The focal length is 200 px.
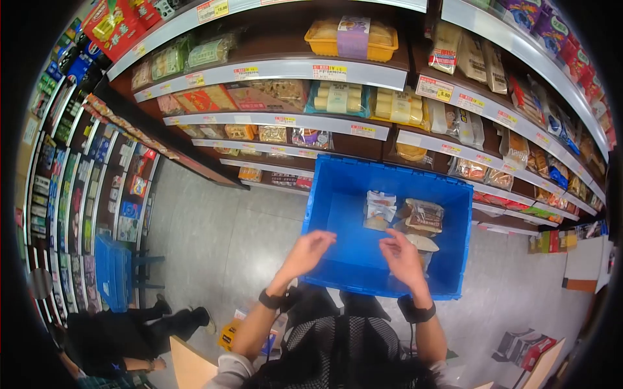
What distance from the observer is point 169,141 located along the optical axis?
2.757ft

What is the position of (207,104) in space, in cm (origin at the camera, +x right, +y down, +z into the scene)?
(-35.9, -29.5, 51.9)

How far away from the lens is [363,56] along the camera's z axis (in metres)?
0.279

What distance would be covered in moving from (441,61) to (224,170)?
139.8 centimetres

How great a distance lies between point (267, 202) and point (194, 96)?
108.9 centimetres

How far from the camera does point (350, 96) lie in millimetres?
474

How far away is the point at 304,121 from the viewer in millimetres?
522

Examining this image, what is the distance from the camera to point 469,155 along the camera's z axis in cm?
45.4

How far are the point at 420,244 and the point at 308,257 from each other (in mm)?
587

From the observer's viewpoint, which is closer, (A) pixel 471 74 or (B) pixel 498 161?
(A) pixel 471 74

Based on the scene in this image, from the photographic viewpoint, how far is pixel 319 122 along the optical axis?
0.516 metres

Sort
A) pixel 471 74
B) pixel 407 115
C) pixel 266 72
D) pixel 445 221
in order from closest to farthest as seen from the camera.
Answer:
pixel 471 74 → pixel 266 72 → pixel 407 115 → pixel 445 221

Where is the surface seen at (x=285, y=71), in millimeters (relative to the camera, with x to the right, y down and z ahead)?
(-77, -285, 384)

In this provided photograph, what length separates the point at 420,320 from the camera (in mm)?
320

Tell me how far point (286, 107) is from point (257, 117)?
10.3 cm

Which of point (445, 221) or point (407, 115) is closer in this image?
point (407, 115)

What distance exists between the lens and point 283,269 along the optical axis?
37.1 centimetres

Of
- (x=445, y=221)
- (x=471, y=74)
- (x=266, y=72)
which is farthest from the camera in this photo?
(x=445, y=221)

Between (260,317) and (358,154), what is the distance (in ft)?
1.915

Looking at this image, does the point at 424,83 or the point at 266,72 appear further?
the point at 266,72

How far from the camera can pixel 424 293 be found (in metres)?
0.332

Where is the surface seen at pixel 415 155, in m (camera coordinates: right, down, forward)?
(0.341, -0.144, 0.641)

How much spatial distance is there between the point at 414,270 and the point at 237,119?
64.0cm
